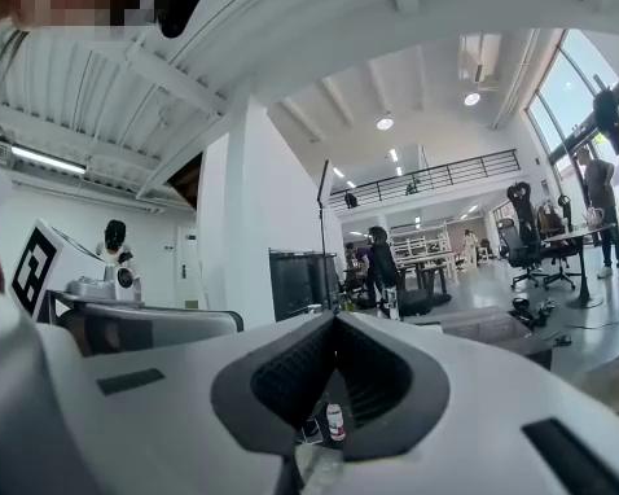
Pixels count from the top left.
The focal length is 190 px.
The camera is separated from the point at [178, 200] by 4.01 m.
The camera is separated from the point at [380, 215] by 6.64 m.
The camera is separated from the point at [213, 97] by 1.60 m.
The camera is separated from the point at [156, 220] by 4.01 m.
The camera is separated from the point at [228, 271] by 1.37 m.
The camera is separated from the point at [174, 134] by 2.14 m.
